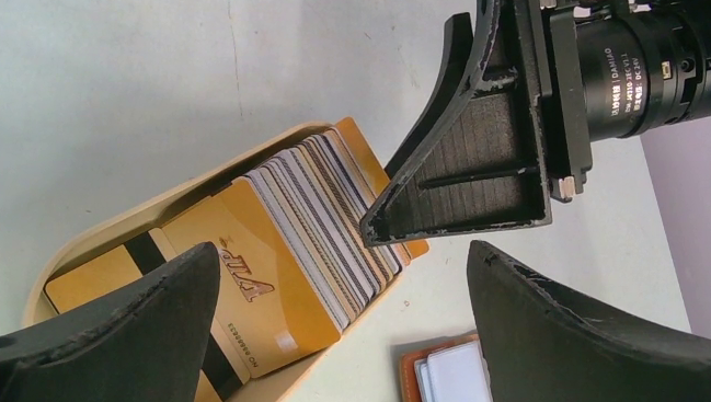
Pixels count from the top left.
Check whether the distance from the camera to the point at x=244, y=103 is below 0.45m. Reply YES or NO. YES
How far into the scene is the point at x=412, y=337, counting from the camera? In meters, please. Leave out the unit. 0.316
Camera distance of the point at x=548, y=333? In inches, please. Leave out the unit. 3.6
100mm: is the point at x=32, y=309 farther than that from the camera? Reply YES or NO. YES
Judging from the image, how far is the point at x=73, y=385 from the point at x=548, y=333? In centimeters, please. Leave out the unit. 8.2
